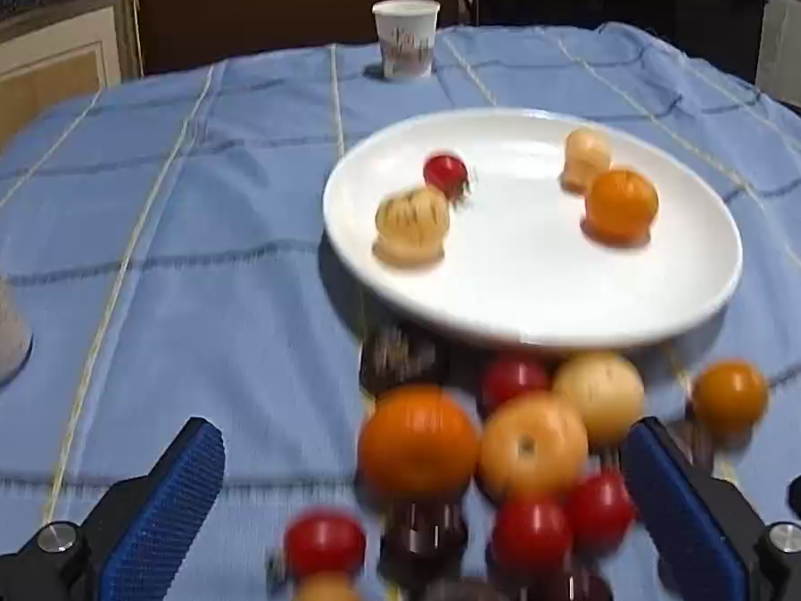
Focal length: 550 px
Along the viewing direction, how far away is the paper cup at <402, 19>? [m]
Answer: Approximately 0.527 m.
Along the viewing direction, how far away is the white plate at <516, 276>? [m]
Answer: Approximately 0.308 m.
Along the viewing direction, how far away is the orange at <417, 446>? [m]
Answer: Approximately 0.191 m.
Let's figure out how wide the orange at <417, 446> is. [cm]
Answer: Looks like 4.5 cm.
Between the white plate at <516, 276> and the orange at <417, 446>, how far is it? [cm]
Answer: The distance is about 14.4 cm.
